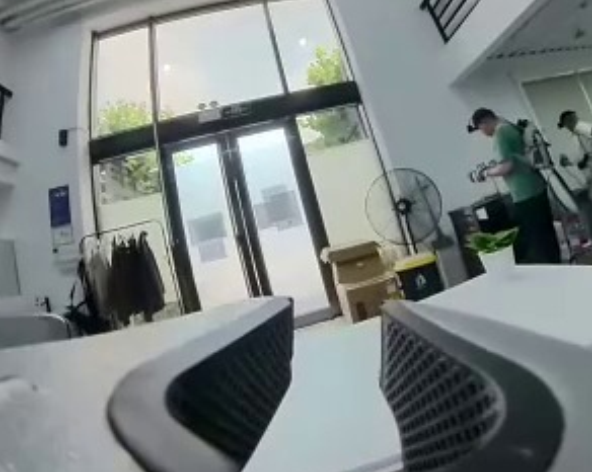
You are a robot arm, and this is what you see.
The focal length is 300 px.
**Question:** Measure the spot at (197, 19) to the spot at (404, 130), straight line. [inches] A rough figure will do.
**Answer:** Around 248 in.

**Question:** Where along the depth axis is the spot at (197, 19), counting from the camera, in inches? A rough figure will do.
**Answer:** Around 273 in.

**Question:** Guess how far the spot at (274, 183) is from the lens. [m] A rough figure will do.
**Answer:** Around 6.70 m.

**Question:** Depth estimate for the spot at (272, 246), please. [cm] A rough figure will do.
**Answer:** Around 662 cm.

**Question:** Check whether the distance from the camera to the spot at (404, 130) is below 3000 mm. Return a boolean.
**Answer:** False

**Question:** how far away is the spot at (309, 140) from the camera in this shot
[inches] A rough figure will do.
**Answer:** Around 269 in.

